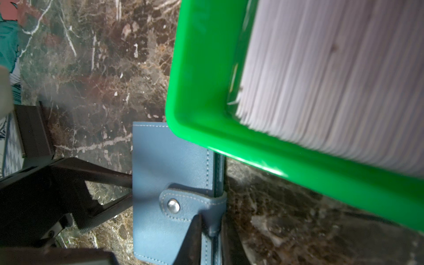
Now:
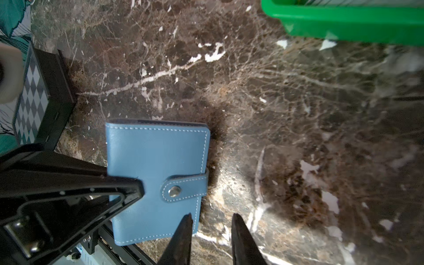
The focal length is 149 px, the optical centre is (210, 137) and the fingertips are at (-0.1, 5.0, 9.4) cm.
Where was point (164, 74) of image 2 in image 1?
[121, 139]
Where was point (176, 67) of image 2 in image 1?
[130, 134]
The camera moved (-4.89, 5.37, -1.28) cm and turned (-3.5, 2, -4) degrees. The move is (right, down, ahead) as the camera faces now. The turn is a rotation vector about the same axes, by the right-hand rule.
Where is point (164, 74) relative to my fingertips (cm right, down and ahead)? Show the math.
In image 1: (121, 139)
Lens distortion: small
Without the rotation = (121, 139) rotated by (3.5, -2, 4) degrees = (114, 123)
Disparity in x = 114 − 164 = -50 px
Pixels from centre = 114 − 210 = -96 px
Depth = (focal length × move right − pixels from centre × move ahead) ÷ disparity = (149 × (-4.89) − (-96) × (-1.28)) ÷ (-50) = (-728.61 − 122.88) ÷ (-50) = -851.49 ÷ (-50) = 17.0 cm
Right of the camera ≈ -5.3 cm
Down from the camera ≈ -6.8 cm
From the fingertips = (right, down, depth) − fingertips = (-5.3, -6.8, 17.0) − (-0.1, 5.0, 9.4) = (-5.2, -11.8, 7.6) cm
Between the fingers? no
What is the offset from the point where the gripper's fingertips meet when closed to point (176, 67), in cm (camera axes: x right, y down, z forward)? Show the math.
In image 1: (130, 134)
Lens distortion: small
Without the rotation = (130, 134) rotated by (3.5, -2, 4) degrees = (124, 119)
Disparity in x = 124 − 176 = -52 px
Pixels from centre = 124 − 210 = -86 px
Depth = (focal length × move right − pixels from centre × move ahead) ÷ disparity = (149 × (-4.89) − (-86) × (-1.28)) ÷ (-52) = (-728.61 − 110.08) ÷ (-52) = -838.69 ÷ (-52) = 16.1 cm
Right of the camera ≈ -3.7 cm
Down from the camera ≈ -7.1 cm
From the fingertips = (right, down, depth) − fingertips = (-3.7, -7.1, 16.1) − (-0.1, 5.0, 9.4) = (-3.6, -12.1, 6.7) cm
Between the fingers? no
